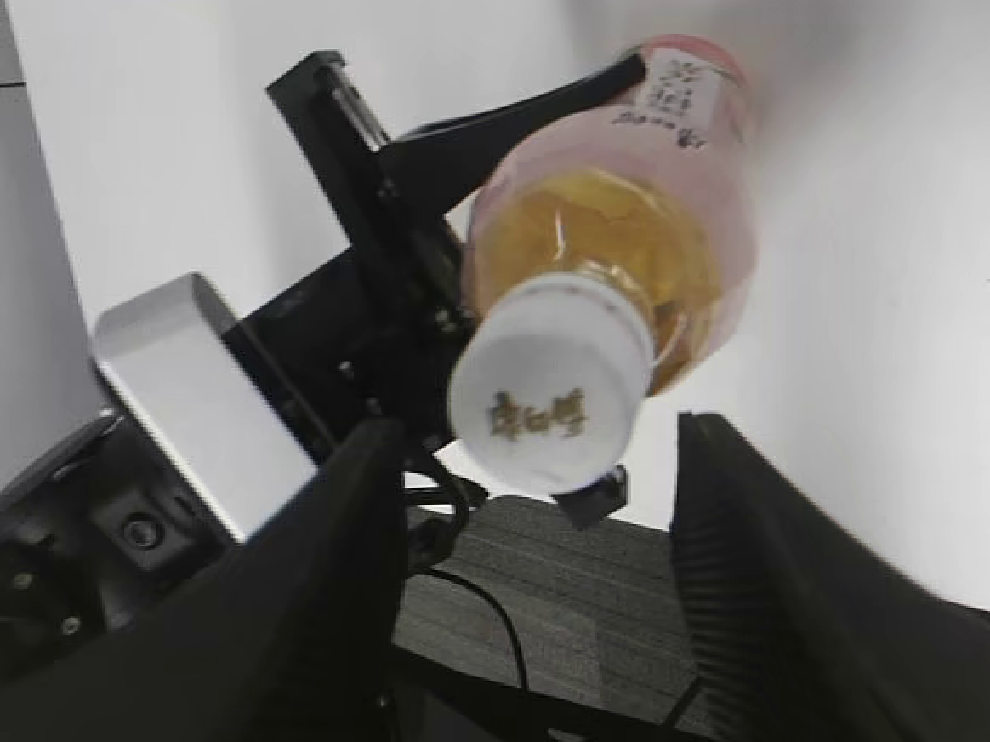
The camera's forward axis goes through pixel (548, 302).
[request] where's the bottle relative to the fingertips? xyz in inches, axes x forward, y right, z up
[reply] (1.3, 0.5, 1.3)
